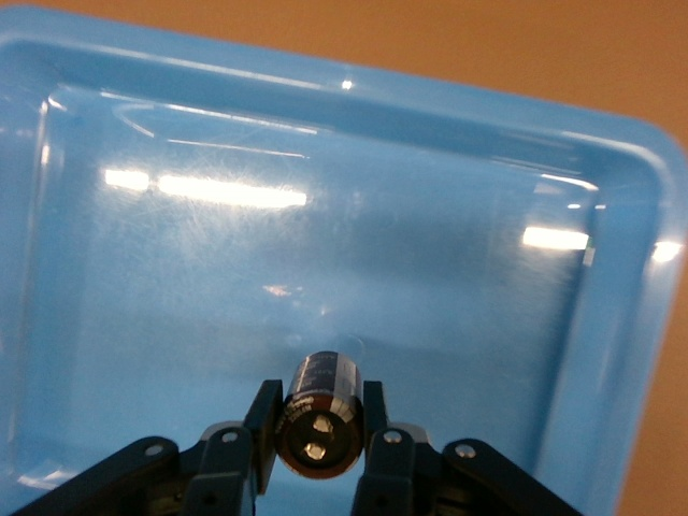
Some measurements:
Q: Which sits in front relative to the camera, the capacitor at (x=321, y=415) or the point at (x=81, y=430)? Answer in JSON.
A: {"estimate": "capacitor at (x=321, y=415)"}
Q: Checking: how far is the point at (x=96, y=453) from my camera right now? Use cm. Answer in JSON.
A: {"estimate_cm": 22.2}
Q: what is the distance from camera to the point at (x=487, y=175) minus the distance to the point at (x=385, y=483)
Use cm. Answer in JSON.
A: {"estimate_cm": 11.6}
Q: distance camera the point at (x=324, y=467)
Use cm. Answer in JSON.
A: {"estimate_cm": 13.3}
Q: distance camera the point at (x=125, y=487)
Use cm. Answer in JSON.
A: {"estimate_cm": 9.6}
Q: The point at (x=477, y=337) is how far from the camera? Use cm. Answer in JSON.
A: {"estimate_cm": 21.6}
